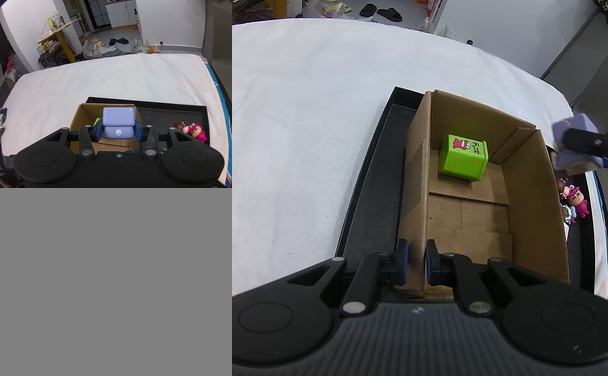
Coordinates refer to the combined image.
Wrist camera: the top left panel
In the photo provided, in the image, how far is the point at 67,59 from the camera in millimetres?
1453

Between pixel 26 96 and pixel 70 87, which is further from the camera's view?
pixel 26 96

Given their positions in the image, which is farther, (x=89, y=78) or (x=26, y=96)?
(x=26, y=96)

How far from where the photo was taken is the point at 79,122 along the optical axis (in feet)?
0.87

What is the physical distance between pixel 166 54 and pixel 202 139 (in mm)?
442

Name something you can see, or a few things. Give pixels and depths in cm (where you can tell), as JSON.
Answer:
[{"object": "lilac block", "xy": [118, 118], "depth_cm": 12.2}, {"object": "yellow table", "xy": [58, 31]}, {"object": "white bedspread", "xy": [101, 81], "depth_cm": 48.4}]

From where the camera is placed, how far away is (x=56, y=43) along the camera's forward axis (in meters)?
1.24

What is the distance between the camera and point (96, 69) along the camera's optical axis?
1.811 feet

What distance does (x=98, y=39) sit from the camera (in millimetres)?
2080

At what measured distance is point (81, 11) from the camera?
2224 millimetres

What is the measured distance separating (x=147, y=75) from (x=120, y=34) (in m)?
1.95

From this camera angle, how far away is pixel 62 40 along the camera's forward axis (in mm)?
1016

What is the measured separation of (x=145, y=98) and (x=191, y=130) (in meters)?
0.19

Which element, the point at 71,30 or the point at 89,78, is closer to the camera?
the point at 89,78

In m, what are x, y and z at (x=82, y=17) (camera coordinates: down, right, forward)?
(-2.221, -1.052, 2.302)

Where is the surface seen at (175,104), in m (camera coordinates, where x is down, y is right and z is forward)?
(0.025, 0.164, 0.284)

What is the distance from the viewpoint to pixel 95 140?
95 mm

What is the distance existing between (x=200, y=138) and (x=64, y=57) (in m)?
1.79
